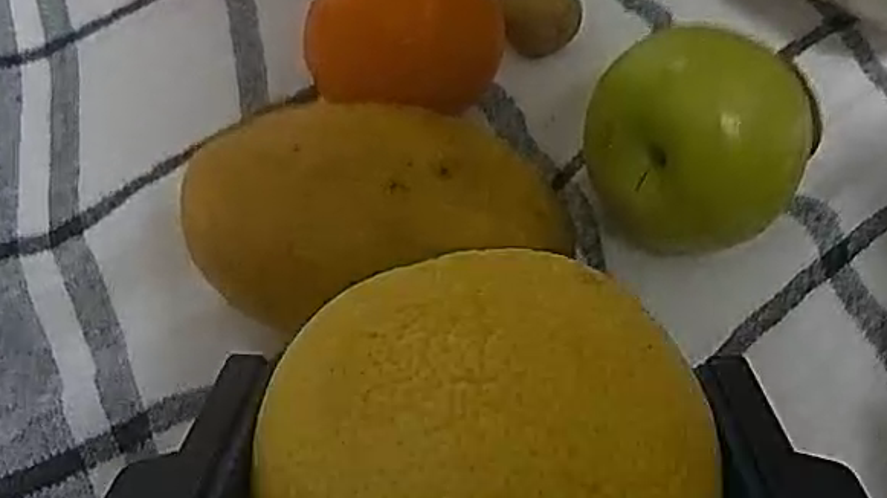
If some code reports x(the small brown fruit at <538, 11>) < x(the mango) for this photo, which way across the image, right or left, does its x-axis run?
Left.
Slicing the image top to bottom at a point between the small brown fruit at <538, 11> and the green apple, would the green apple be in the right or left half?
Right.
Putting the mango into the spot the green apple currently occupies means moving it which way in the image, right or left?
Right.
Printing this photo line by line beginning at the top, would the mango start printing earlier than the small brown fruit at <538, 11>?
No.
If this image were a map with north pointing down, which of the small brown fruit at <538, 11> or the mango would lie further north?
The mango.
